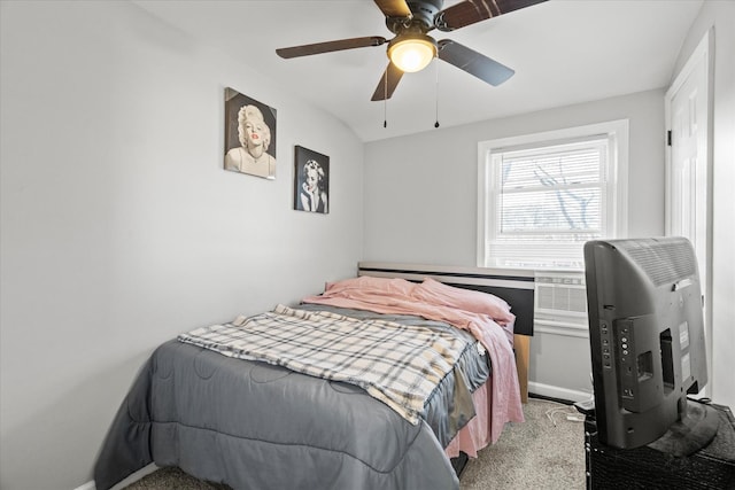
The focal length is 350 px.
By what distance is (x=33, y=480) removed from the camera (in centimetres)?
157

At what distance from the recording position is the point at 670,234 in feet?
7.92

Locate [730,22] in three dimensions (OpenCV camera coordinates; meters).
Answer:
(1.48, -0.91, 1.41)

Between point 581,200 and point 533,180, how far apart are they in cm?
42

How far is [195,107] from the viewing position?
220 cm

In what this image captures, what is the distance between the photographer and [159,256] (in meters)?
2.01

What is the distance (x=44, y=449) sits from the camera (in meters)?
1.59

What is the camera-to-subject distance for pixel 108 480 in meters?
1.77

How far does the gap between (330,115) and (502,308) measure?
2.33m

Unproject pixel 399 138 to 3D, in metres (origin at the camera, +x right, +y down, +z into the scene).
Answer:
(0.34, -1.13, 3.68)

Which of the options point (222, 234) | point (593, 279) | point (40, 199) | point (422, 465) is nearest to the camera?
point (593, 279)

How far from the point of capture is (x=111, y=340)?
5.94ft

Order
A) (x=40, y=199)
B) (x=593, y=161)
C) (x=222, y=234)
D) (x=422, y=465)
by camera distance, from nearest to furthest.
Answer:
(x=422, y=465), (x=40, y=199), (x=222, y=234), (x=593, y=161)

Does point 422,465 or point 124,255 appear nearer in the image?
point 422,465

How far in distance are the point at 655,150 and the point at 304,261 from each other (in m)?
2.86

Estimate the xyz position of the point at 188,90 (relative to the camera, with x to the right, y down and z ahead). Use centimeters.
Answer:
(-111, -96, 216)

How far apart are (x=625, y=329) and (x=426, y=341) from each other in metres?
1.24

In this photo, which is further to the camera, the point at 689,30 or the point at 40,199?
the point at 689,30

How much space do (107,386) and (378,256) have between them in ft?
8.35

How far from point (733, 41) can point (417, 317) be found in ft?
6.63

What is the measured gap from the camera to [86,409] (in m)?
1.73

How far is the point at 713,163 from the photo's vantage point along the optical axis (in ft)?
5.21

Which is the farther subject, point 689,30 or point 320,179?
point 320,179
